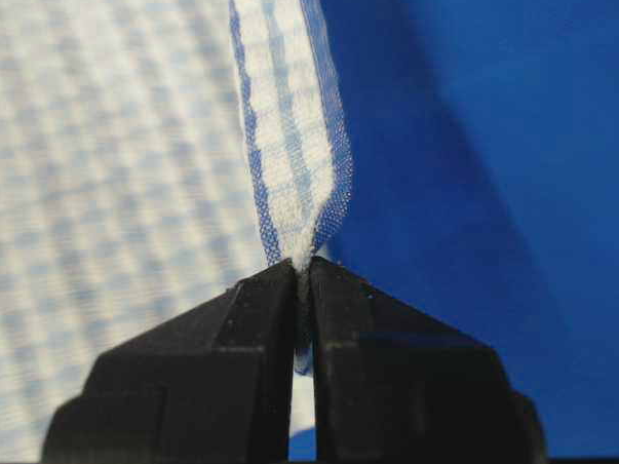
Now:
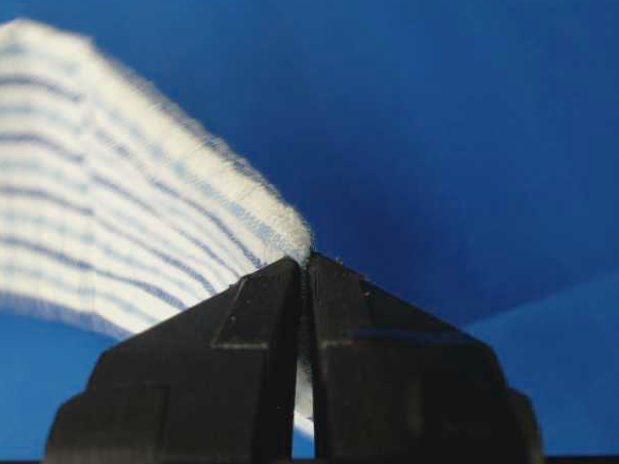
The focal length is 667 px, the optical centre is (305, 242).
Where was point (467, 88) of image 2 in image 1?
out of view
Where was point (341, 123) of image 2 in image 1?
out of view
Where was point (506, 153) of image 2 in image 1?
out of view
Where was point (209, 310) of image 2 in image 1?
on the gripper
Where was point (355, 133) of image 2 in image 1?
out of view
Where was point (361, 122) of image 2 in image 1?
out of view
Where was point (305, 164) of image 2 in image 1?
out of view
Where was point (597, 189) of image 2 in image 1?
out of view
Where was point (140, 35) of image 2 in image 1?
out of view
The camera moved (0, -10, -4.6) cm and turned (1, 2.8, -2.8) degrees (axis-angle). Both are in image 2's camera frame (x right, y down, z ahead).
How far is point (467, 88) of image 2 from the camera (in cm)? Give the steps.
In image 1: out of view, so can't triangulate
Depth ≈ 35.5 cm
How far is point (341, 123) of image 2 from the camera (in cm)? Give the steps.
In image 1: out of view, so can't triangulate
Depth ≈ 35.3 cm
